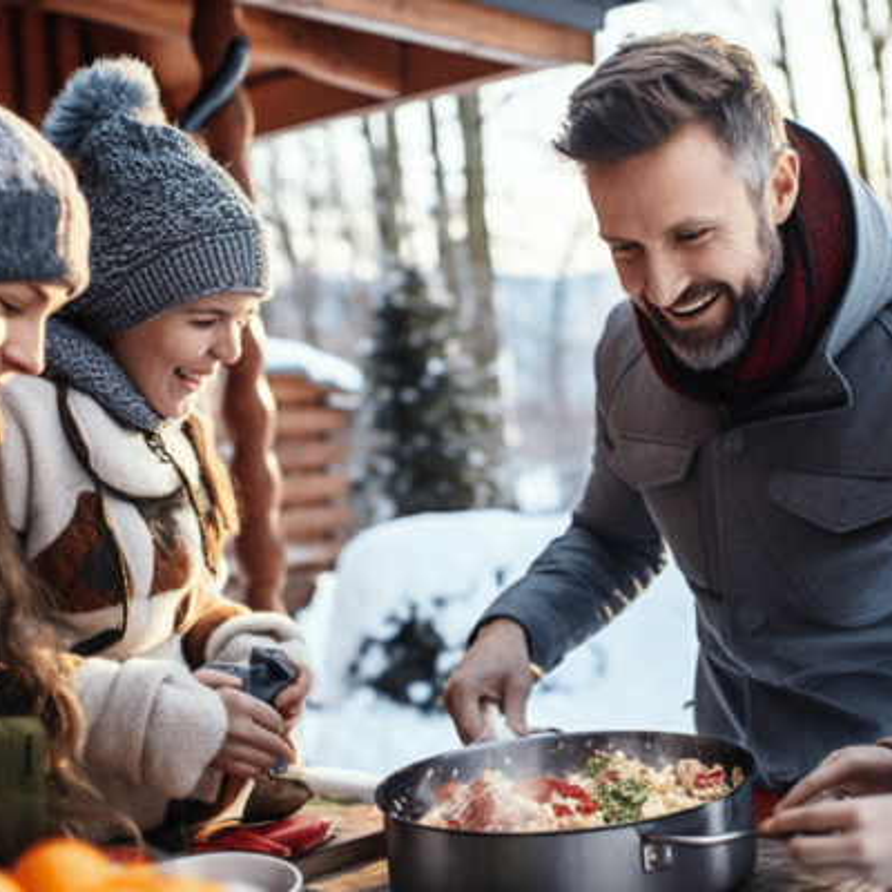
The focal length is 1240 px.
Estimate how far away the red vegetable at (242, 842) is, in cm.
175.8
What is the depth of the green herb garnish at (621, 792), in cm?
166.0
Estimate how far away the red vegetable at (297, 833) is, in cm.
180.5
